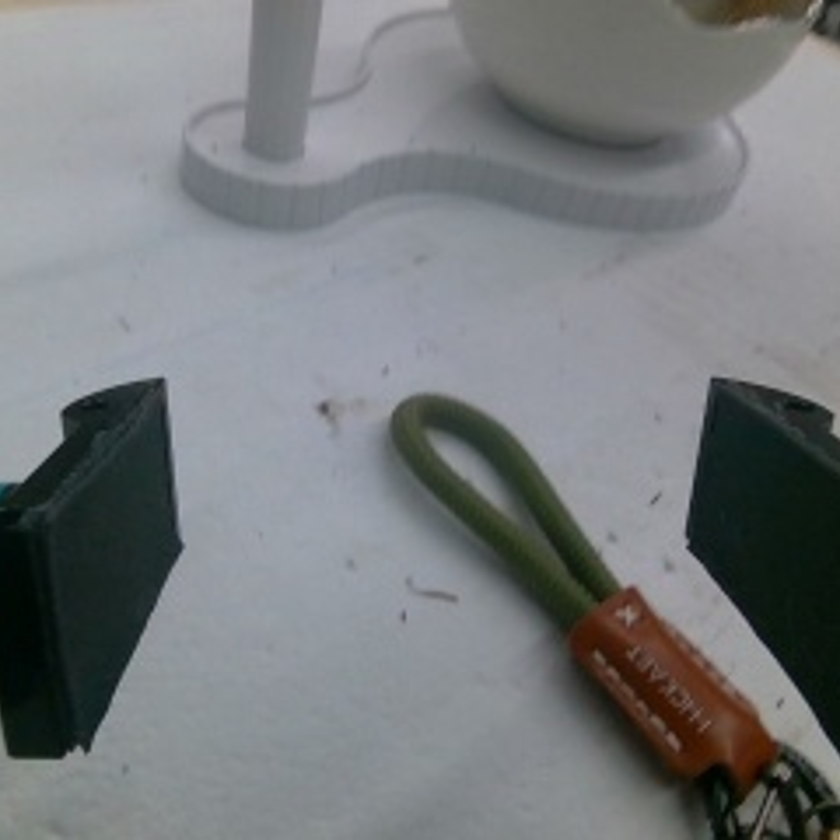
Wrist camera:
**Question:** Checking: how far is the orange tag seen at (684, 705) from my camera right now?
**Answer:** 13.8 cm

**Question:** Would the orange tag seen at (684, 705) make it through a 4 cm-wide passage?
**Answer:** yes

